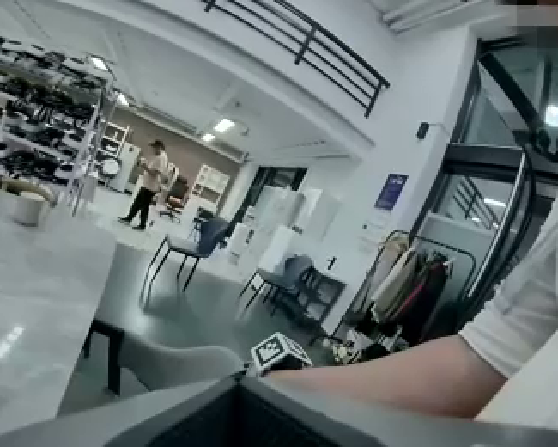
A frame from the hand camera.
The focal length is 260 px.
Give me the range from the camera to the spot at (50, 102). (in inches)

That's 76.8 in.

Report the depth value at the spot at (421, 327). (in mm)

Looks like 1877 mm.

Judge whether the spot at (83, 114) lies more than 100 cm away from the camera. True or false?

True

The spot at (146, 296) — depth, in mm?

Roughly 1853 mm.

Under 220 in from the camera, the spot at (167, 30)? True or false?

True

